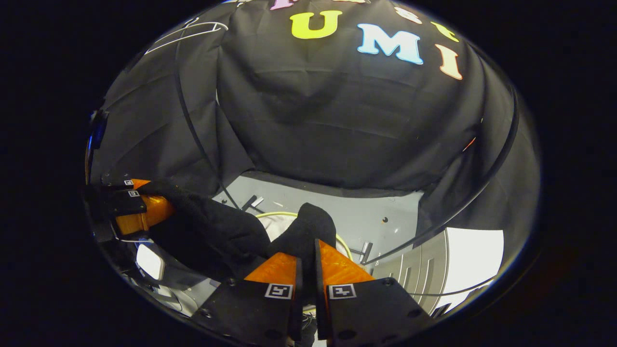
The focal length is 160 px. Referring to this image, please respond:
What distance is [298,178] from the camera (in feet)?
3.80

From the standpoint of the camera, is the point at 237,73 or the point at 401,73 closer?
the point at 401,73

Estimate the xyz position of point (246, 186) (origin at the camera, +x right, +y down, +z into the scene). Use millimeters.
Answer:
(-478, 85, 1102)

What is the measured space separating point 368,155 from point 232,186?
1028 millimetres

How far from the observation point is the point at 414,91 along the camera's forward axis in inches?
21.92

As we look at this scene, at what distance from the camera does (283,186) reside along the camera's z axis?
110.9 centimetres

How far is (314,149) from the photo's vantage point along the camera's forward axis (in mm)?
952

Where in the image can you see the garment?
(212, 231)

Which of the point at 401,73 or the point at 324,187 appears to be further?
the point at 324,187

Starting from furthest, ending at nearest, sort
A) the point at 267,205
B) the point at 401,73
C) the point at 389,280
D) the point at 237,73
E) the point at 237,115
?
the point at 267,205 → the point at 237,115 → the point at 237,73 → the point at 401,73 → the point at 389,280

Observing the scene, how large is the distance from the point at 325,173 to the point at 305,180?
172 millimetres

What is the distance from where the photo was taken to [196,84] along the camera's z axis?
0.59 meters

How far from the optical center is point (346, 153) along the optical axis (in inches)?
37.07

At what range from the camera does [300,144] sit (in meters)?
0.94

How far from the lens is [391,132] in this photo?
2.571 ft

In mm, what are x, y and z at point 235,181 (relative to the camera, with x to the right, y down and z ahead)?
(-587, 41, 1132)

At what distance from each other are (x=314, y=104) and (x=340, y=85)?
0.19 metres

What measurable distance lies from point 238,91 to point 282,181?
0.79m
